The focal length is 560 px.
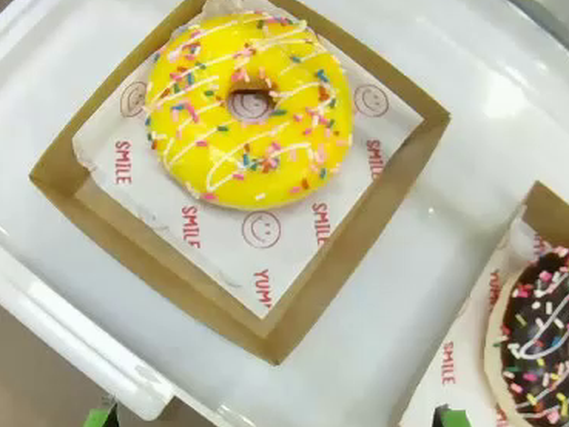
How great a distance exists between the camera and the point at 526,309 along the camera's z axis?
0.766 feet

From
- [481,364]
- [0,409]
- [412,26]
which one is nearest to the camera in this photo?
[0,409]

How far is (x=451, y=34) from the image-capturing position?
305 mm

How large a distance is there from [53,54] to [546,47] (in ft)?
0.92

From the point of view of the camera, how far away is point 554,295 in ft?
0.77

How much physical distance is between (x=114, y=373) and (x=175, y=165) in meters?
0.09

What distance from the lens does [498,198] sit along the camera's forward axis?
282 millimetres

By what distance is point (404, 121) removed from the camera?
0.27 meters

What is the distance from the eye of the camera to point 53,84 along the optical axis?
25.7 centimetres

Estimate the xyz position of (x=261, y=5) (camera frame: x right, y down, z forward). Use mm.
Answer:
(-10, -102, 261)

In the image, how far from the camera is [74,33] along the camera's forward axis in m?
0.27

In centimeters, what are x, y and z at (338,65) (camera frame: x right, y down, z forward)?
(2.5, -6.9, 25.3)

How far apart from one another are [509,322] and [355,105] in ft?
0.41

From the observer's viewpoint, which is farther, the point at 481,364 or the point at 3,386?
the point at 481,364

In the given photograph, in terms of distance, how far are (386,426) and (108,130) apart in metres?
0.19

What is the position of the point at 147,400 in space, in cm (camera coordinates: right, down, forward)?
(-5.5, 7.5, 21.2)

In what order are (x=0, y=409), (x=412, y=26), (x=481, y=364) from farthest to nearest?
(x=412, y=26) → (x=481, y=364) → (x=0, y=409)

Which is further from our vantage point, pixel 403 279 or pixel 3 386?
pixel 403 279

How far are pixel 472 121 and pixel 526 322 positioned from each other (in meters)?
0.12

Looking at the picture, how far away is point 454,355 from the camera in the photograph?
0.26m

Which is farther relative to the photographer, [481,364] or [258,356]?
[481,364]

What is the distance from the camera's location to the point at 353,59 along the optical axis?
26.4 centimetres

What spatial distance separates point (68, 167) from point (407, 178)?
5.94 inches
